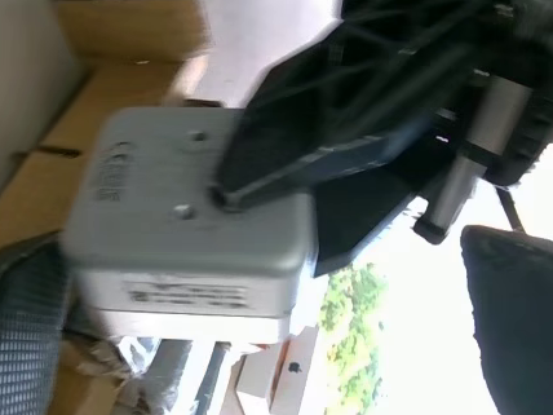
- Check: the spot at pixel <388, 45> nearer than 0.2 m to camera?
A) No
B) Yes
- B)
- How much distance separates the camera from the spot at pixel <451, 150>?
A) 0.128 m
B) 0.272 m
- A)
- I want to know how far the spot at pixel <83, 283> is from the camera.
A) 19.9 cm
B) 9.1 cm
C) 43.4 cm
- B)
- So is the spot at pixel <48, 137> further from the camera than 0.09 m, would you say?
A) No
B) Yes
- B)
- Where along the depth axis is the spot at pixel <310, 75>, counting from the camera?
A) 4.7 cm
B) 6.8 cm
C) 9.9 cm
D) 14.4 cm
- C)
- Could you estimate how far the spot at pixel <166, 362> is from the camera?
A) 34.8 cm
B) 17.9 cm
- B)
